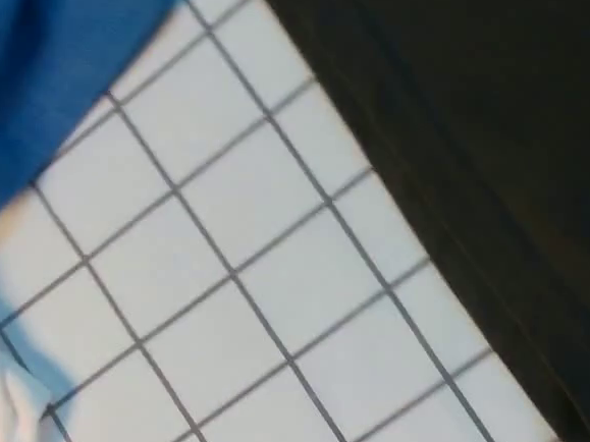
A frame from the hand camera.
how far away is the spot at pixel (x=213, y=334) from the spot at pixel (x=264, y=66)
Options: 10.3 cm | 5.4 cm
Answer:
10.3 cm
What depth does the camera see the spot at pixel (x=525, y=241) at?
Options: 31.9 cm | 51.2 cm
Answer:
31.9 cm
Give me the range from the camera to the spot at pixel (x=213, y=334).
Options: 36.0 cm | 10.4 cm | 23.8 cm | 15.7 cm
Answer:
36.0 cm
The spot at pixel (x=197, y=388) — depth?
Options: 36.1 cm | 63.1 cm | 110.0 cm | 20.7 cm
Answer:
36.1 cm
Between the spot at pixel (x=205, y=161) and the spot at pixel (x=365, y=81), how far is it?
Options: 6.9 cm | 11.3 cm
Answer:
6.9 cm
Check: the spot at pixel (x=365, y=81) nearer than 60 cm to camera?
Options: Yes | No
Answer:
Yes
